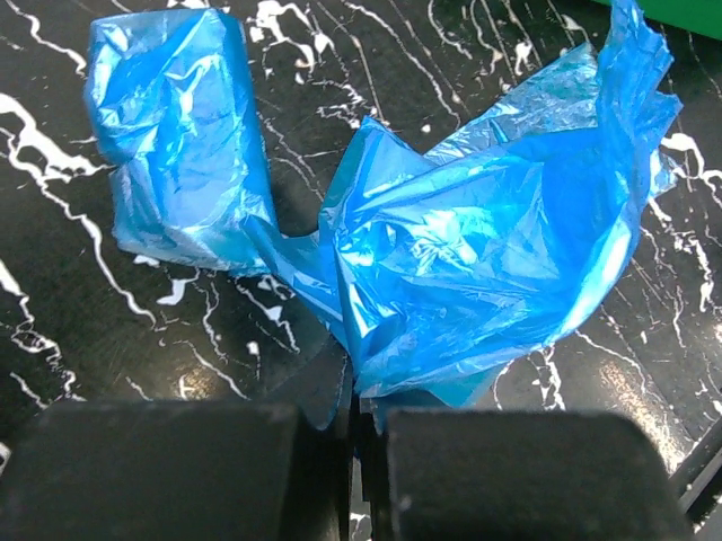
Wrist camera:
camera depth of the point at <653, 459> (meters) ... 0.031
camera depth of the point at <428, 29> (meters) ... 0.253
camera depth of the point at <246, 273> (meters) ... 0.202
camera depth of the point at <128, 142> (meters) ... 0.172
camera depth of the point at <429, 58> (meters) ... 0.253
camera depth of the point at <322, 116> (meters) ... 0.237
